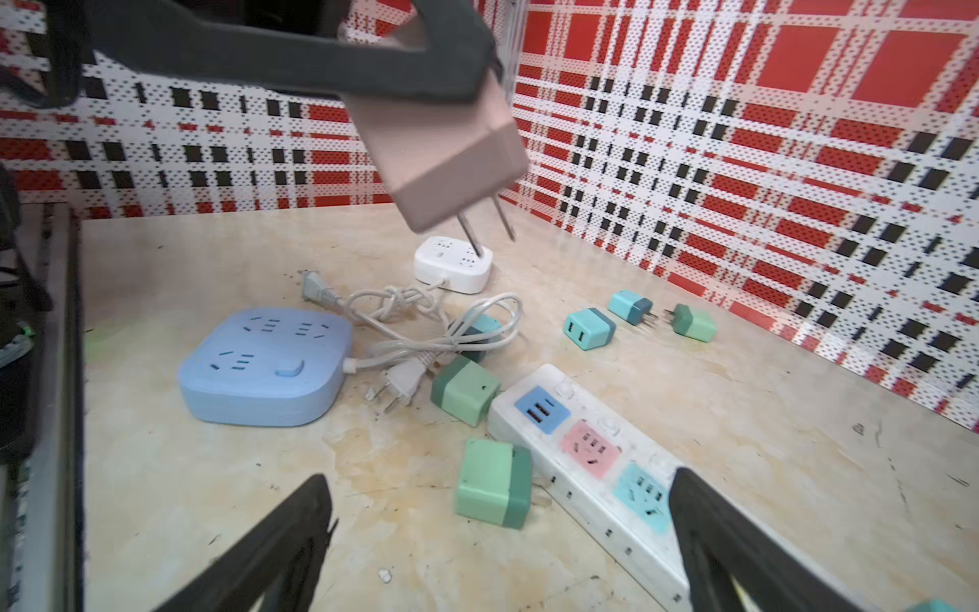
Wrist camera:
Someone ordered these by distance from the lens, farthest first: the teal plug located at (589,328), then the power strip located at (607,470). Is that correct or wrong?
correct
Towing the teal plug and the power strip away from the lens together, is the power strip the trailing one?
yes
